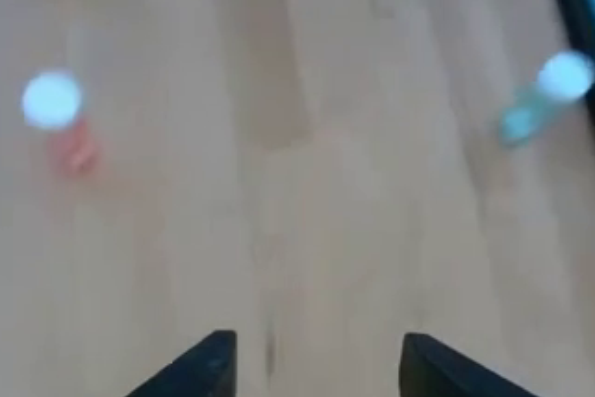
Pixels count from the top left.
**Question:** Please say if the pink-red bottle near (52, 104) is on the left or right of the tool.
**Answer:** Left.

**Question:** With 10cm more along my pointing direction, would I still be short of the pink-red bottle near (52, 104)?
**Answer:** Yes.

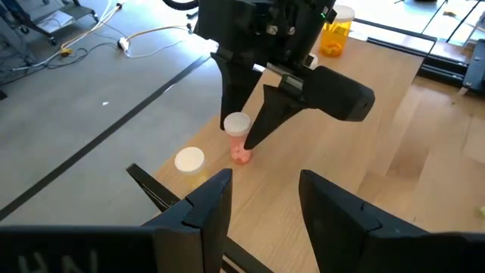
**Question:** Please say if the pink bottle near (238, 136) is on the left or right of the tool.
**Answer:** Left.

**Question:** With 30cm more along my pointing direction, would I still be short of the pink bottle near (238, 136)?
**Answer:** No.

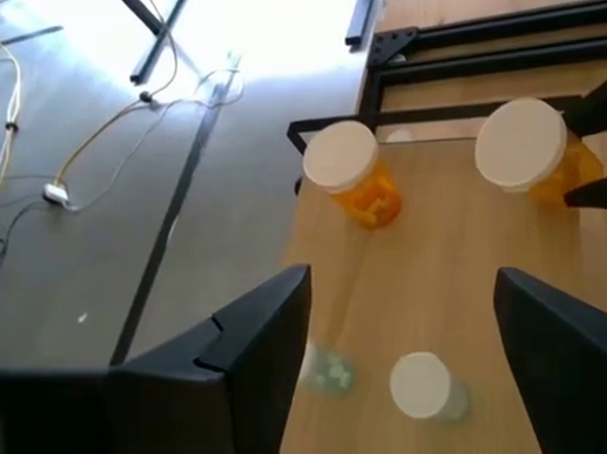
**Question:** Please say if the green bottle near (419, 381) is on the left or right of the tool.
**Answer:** Right.

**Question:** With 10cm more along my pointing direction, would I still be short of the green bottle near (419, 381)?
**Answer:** No.

